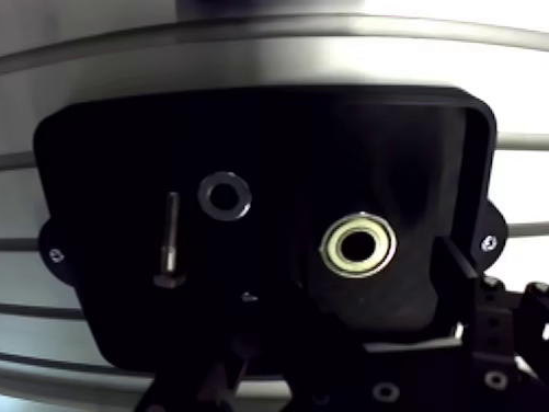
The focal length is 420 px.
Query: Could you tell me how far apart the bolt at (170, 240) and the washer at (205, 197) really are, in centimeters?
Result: about 2.6 centimeters
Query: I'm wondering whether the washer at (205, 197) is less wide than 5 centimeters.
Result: yes
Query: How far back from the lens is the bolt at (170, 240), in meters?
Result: about 0.185 meters
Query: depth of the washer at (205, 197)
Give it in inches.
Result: about 7.2 inches
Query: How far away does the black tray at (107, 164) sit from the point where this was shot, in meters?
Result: about 0.176 meters
